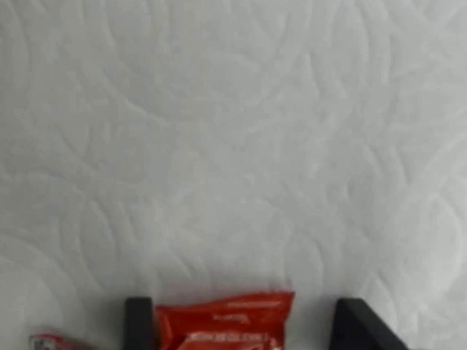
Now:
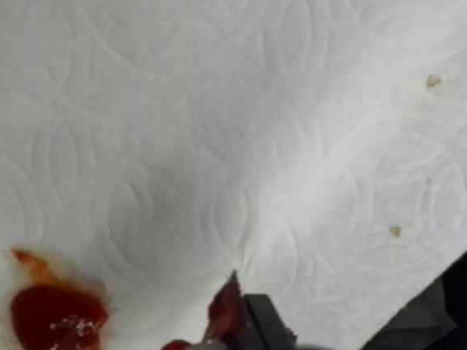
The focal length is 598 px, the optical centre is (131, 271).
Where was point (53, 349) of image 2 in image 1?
out of view
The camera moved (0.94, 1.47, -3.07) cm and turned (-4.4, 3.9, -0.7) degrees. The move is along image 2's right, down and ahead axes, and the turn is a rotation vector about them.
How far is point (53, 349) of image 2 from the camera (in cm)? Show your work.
Same point in image 1: out of view, so can't triangulate
Depth ≈ 20.8 cm
